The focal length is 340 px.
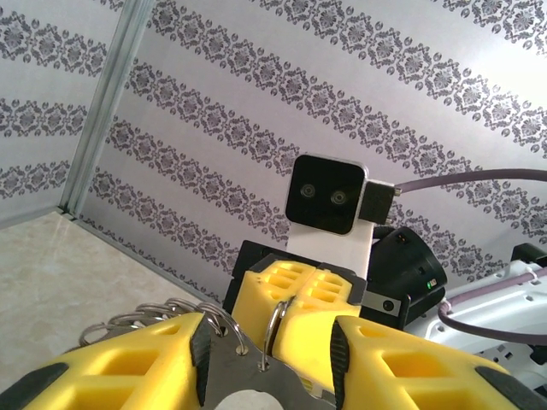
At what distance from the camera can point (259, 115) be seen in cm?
68.9

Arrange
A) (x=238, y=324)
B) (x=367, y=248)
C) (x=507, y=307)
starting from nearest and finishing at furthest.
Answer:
(x=238, y=324) < (x=367, y=248) < (x=507, y=307)

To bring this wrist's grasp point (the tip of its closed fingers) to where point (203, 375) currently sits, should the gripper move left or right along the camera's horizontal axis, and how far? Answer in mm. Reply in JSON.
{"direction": "left", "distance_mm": 18}

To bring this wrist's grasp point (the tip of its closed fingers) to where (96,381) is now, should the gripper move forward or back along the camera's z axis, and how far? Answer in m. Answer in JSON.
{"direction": "back", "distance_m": 0.034}

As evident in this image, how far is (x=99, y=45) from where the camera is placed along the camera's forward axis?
66.0cm

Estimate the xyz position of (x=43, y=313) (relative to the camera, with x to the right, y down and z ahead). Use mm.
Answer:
(-344, 163, 509)

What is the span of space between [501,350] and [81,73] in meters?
0.809

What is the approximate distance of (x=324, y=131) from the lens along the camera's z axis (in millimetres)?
671

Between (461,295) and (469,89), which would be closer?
(461,295)

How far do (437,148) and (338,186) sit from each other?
538 millimetres

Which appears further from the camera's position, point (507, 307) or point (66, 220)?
point (66, 220)

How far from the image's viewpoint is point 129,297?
0.625 metres

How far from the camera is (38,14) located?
1.703 ft

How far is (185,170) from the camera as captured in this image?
75.1cm

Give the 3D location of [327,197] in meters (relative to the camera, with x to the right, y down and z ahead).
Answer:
(0.034, -0.006, 0.193)

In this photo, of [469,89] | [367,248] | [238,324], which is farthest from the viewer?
[469,89]

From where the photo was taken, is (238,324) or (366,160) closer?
(238,324)

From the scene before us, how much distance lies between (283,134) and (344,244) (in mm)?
518

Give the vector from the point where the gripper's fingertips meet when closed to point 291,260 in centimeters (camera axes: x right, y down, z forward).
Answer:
(1.1, -0.7, 8.1)

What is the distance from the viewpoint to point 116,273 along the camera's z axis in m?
0.665

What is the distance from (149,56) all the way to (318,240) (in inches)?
26.26

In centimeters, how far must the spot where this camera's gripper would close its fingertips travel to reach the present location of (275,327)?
2.2

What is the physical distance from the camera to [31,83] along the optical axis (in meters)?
0.568

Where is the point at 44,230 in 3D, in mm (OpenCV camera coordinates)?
(-451, 45, 671)

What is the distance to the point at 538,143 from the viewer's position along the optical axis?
60.2cm

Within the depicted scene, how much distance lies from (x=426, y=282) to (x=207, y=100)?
587 millimetres
